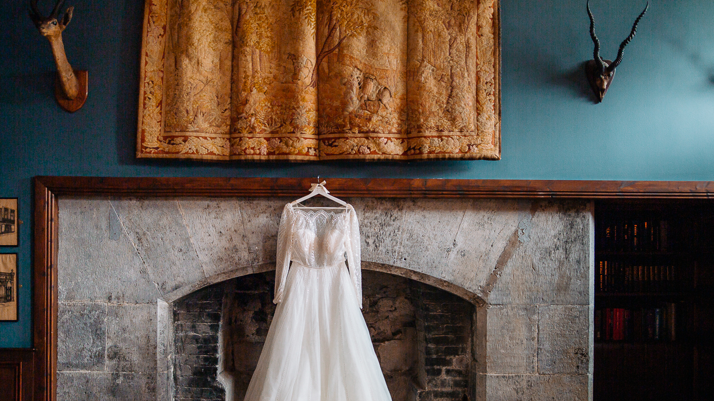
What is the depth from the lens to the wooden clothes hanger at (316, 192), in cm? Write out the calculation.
Edge pixels: (289, 203), (349, 205)
True size across the line of sight ≈ 36.1 cm
Size in the image = √((349 - 289)² + (205 - 203)²) = 60 px
Focal length ≈ 570 px
Depth = focal length × true size / size in the image = 570 × 36.1 / 60 = 342.9 cm
